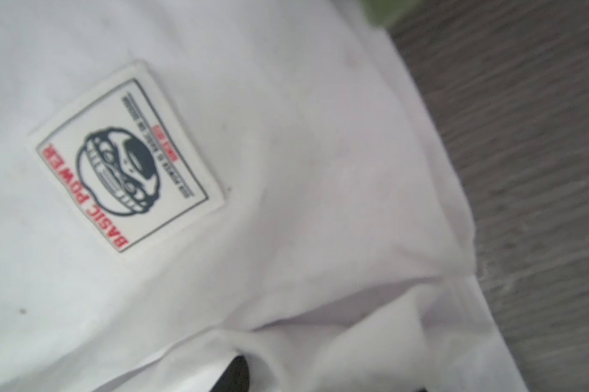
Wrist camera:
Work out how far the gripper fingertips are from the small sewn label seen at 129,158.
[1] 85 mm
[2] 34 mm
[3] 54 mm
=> 1
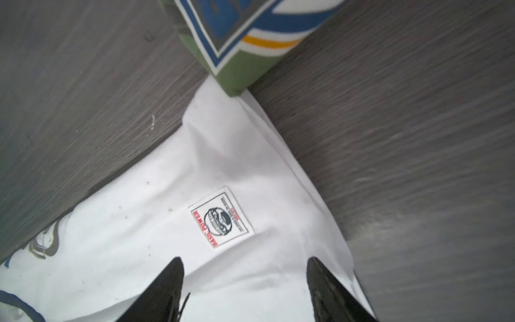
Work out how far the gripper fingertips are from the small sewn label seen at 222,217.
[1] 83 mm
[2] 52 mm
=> 2
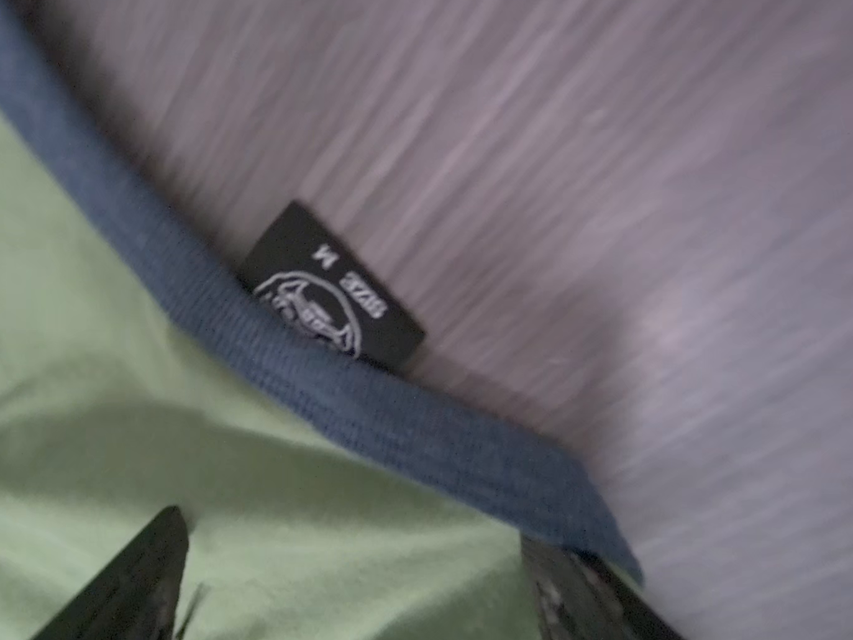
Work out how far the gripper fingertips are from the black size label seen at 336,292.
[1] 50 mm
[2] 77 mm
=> 1
